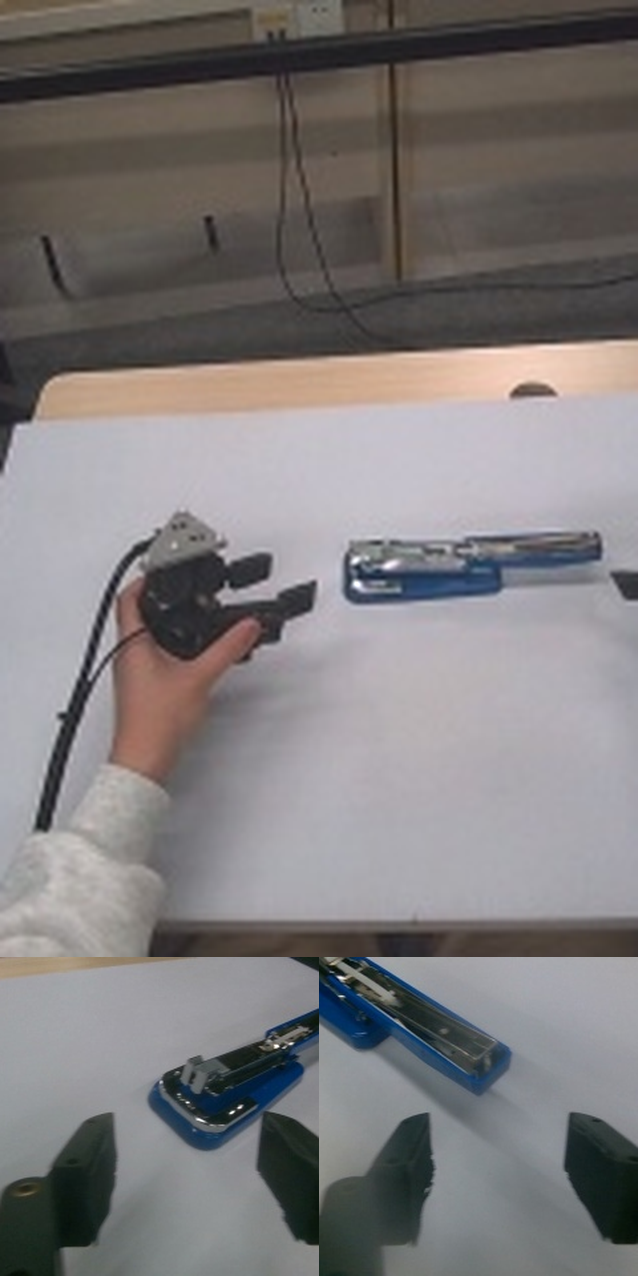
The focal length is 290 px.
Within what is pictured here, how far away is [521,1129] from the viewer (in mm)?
144

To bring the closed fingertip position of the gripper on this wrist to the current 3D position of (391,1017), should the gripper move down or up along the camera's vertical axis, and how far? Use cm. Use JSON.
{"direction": "up", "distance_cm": 5.5}

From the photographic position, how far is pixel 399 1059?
0.166m

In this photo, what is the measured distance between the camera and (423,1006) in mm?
139

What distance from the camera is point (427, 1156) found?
0.085m

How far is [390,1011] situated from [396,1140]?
89 mm

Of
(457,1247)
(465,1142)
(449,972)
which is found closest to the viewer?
(457,1247)

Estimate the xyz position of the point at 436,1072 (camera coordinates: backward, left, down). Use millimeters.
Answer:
(-162, 23, -25)

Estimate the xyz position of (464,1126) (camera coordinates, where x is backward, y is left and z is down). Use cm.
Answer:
(-14.6, 0.7, 0.5)

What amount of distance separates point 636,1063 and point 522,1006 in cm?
7.5

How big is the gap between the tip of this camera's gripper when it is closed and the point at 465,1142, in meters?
0.033

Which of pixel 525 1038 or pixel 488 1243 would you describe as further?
pixel 525 1038

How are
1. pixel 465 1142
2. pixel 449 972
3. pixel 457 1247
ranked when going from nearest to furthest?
1. pixel 457 1247
2. pixel 465 1142
3. pixel 449 972

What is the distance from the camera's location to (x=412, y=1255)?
120 millimetres

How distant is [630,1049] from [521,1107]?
7.4cm

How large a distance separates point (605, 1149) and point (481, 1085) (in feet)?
0.201

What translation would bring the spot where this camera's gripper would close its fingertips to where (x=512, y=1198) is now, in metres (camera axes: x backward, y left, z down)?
(-0.017, -0.009, 0.030)

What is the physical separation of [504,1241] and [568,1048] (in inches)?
4.34

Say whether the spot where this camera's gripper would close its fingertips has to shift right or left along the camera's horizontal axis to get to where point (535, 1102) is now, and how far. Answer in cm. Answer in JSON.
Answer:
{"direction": "right", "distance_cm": 2.3}

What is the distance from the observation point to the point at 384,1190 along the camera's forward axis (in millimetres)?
68

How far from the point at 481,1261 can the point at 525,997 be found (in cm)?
15.5

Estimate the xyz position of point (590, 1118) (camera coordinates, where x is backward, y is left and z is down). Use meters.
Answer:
(-0.092, -0.035, 0.001)

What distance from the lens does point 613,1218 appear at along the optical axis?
0.074 metres

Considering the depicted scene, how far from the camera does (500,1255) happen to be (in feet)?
0.391

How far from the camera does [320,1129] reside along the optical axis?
14.8 centimetres

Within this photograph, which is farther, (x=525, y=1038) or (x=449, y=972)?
(x=449, y=972)

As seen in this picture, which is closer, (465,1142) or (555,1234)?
(555,1234)
